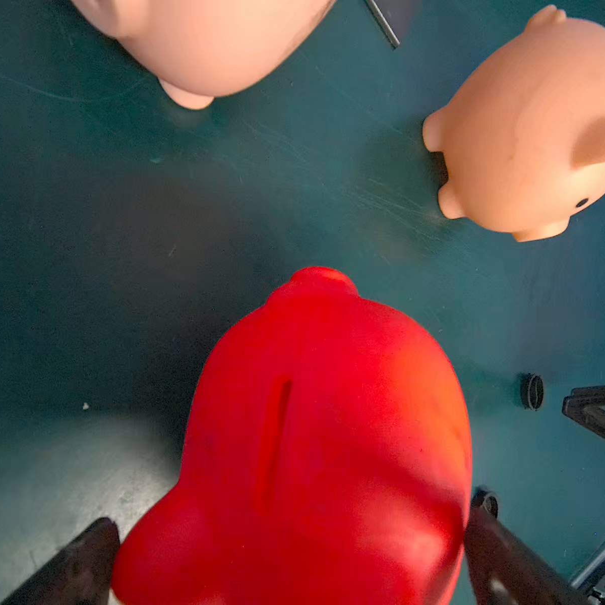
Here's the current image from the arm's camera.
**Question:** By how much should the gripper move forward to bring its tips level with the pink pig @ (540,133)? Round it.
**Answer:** 15 centimetres.

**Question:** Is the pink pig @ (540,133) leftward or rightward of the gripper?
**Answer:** Right.

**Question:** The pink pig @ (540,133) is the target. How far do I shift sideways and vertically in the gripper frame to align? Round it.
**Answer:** 14 centimetres to the right, then 9 centimetres up.

